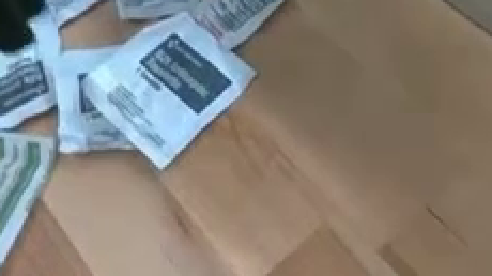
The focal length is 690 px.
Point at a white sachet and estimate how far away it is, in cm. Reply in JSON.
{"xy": [172, 78], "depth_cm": 28.8}
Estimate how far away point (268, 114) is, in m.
0.280
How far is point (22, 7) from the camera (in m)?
0.229
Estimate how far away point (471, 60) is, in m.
0.265
